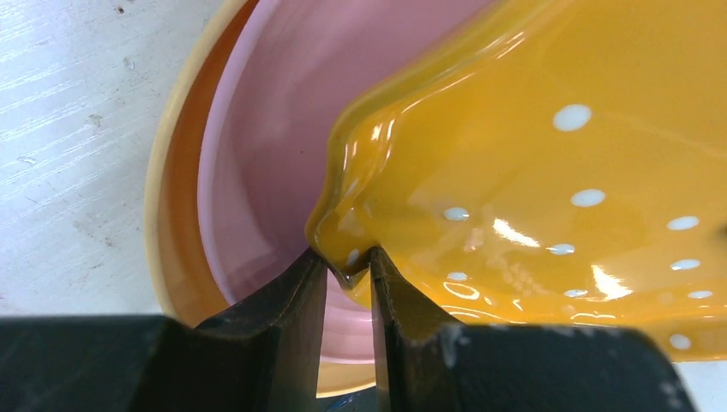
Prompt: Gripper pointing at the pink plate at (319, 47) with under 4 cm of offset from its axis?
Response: No

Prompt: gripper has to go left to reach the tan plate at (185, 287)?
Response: Yes

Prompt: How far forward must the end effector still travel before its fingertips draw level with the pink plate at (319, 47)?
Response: 2.6 cm

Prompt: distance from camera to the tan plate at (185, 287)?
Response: 13.4 cm

